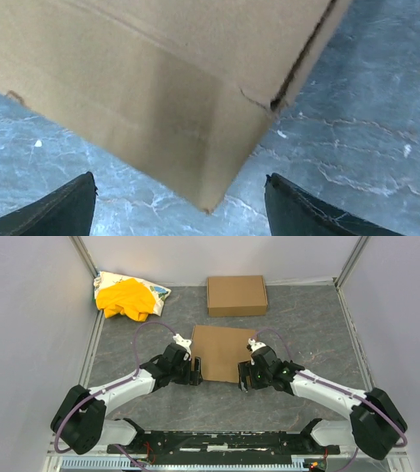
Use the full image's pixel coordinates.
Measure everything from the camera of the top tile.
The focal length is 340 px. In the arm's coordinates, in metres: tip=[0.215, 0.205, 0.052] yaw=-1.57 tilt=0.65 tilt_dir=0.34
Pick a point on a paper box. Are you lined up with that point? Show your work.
Paper box: at (166, 40)
Going straight down, the gripper lands at: (178, 182)
Gap right in the image: about 0.002 m
Gap up in the image: about 0.059 m
Image right, in the arm's axes = (cos(yaw), sin(yaw)) = (cos(-1.57), sin(-1.57)) = (0.001, -1.000)
Image up, in the arm's axes = (-sin(yaw), cos(yaw)) = (1.000, 0.001)
Move = gap right * image right + gap up * image up = 0.002 * (0.001, -1.000) + 0.059 * (1.000, 0.001) = (0.059, -0.002) m
Goal = tip + move = (0.215, 0.205) + (0.059, -0.002) = (0.274, 0.203) m
Length of the move = sqrt(0.059^2 + (-0.002)^2) = 0.059 m
Lined up (within 0.02 m)? 0.059 >= 0.02, so no
